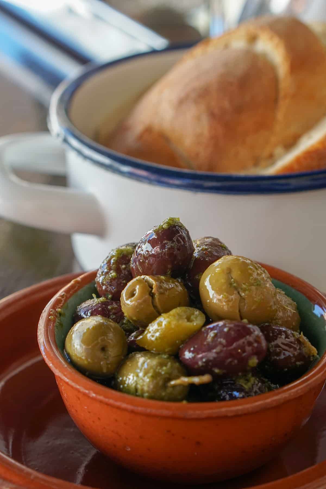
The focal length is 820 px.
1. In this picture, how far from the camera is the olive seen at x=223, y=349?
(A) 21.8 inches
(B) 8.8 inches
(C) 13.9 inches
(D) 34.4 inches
B
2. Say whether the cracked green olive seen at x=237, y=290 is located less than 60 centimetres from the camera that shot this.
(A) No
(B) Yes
B
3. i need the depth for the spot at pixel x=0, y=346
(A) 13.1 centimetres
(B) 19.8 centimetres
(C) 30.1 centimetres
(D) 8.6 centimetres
C
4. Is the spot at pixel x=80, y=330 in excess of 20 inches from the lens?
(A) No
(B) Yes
A
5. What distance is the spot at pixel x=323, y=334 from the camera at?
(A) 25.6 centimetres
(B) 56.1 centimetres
A
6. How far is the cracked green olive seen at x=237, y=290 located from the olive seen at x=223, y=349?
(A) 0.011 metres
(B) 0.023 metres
B
